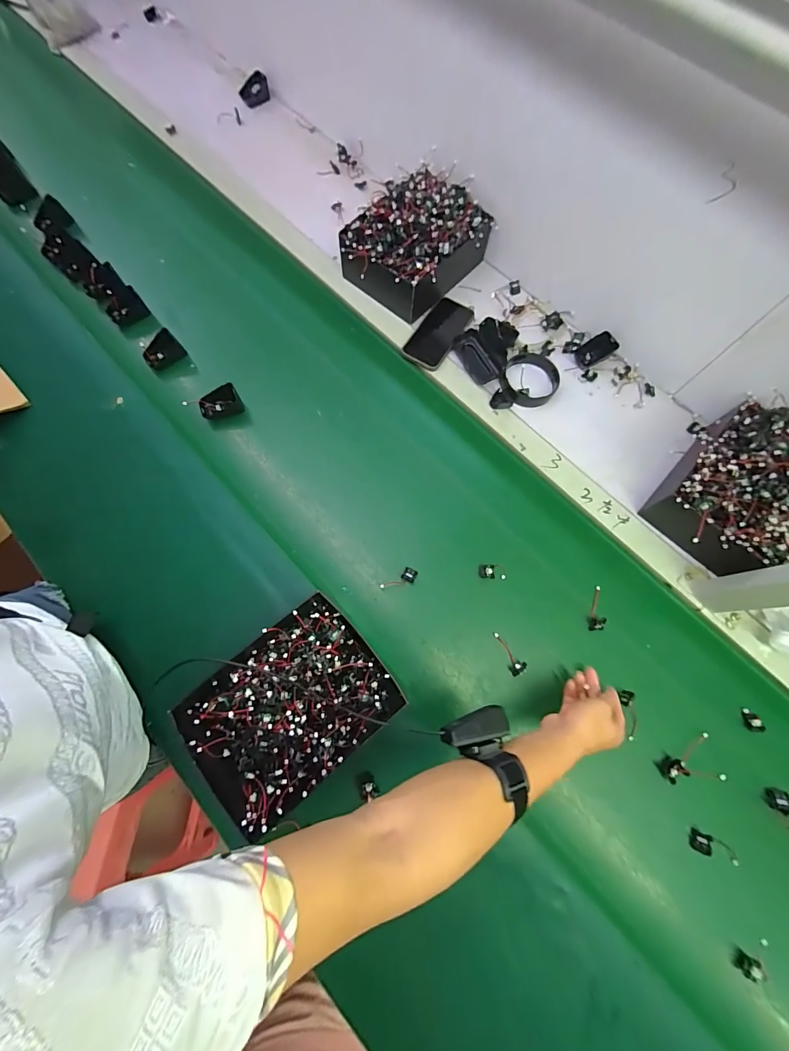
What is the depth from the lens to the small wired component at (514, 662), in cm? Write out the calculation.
Edge pixels: (493, 633), (526, 669)
Real size parallel to the image plane ~ 7.1 cm
Size in the image = sqrt((526 - 493)**2 + (669 - 633)**2) = 49 px
Focal length ~ 380 px
Distance from the camera = focal length * real size / size in the image = 380 * 7.1 / 49 = 55.1 cm
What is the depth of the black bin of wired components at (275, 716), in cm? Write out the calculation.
Edge pixels: (206, 780), (366, 643)
Real size parallel to the image plane ~ 27.5 cm
Size in the image = sqrt((366 - 206)**2 + (780 - 643)**2) = 211 px
Distance from the camera = focal length * real size / size in the image = 380 * 27.5 / 211 = 49.5 cm
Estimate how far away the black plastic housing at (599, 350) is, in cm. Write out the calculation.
Edge pixels: (575, 362), (614, 338)
Real size parallel to the image plane ~ 8.5 cm
Size in the image = sqrt((614 - 575)**2 + (362 - 338)**2) = 46 px
Distance from the camera = focal length * real size / size in the image = 380 * 8.5 / 46 = 70.2 cm
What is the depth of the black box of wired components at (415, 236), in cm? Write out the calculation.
Edge pixels: (466, 188), (363, 292)
Real size parallel to the image plane ~ 27.0 cm
Size in the image = sqrt((466 - 363)**2 + (292 - 188)**2) = 146 px
Distance from the camera = focal length * real size / size in the image = 380 * 27.0 / 146 = 70.3 cm
